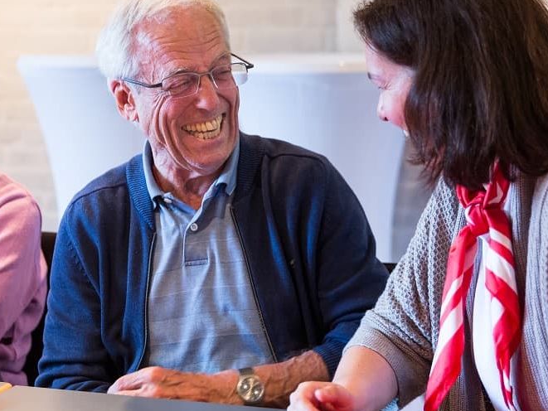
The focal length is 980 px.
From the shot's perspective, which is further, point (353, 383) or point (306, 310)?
point (306, 310)

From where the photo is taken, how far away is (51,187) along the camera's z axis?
172 inches

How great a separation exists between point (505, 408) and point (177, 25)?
0.90 metres

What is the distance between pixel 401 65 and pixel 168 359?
78 cm

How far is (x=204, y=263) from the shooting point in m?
1.76

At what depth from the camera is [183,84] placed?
5.87 ft

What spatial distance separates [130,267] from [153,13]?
464mm

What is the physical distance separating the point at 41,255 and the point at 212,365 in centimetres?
59

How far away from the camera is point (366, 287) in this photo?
1.76 metres

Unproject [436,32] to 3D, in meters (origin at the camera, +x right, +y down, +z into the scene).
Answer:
(0.19, -0.21, 1.17)

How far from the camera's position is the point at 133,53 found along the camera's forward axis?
1.81 m

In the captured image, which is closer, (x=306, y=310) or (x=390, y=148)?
(x=306, y=310)

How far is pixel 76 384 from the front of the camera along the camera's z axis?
167 centimetres

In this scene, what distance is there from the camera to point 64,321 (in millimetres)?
1756

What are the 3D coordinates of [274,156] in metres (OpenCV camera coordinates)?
(0.00, -0.09, 1.85)

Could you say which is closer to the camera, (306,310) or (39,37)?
(306,310)

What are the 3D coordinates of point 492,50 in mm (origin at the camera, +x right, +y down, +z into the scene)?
(254, -181, 1142)

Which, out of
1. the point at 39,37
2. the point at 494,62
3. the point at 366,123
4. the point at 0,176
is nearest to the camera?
the point at 494,62

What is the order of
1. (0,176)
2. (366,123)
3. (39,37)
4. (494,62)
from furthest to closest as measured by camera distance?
(39,37), (366,123), (0,176), (494,62)

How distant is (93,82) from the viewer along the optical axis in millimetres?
3285

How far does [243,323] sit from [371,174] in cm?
145

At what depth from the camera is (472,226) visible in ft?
4.22

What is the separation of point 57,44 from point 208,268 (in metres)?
2.79
